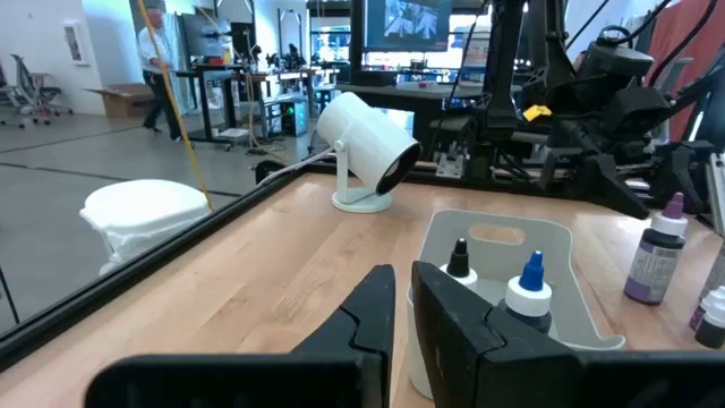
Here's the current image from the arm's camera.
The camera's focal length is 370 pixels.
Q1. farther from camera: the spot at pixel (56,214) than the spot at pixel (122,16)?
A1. No.

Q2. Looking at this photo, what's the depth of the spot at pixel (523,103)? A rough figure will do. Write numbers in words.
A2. Two feet.

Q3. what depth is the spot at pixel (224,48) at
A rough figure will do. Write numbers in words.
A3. Twelve feet.

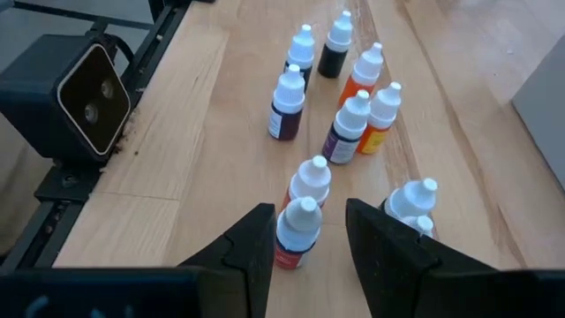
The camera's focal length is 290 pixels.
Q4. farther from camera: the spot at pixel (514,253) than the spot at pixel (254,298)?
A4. Yes.

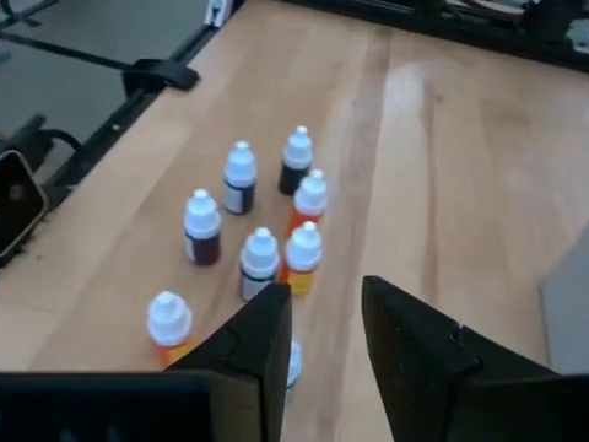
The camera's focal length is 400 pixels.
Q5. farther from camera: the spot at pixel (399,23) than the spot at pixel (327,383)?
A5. Yes.

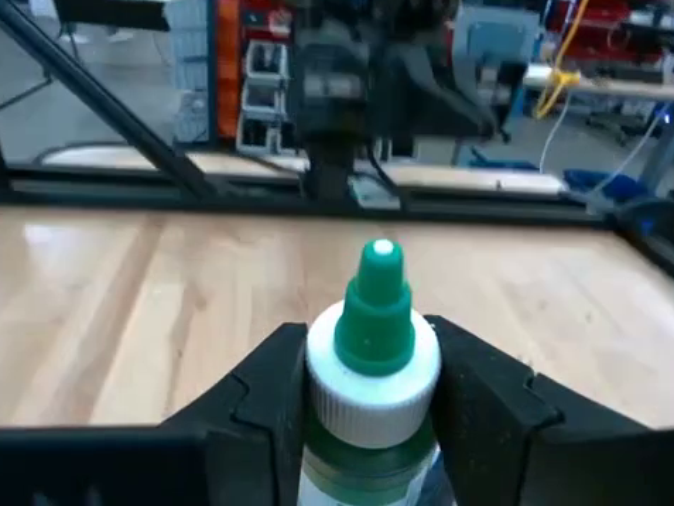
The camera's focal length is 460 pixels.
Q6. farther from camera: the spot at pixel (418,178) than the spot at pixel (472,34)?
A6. No.

